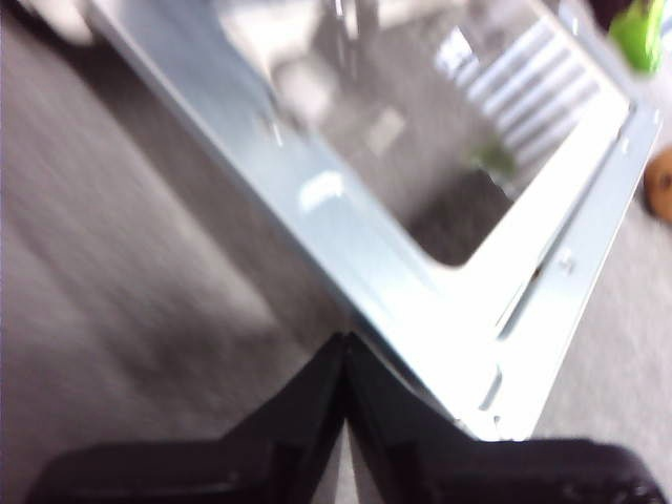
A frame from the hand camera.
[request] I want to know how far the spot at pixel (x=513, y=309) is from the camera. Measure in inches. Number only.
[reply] 5.6
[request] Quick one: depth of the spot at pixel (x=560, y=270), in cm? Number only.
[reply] 16.5
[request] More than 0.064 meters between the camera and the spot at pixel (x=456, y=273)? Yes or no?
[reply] Yes
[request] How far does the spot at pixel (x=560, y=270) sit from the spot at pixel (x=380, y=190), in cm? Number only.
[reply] 7.7
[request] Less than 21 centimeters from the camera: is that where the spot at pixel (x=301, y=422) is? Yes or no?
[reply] Yes
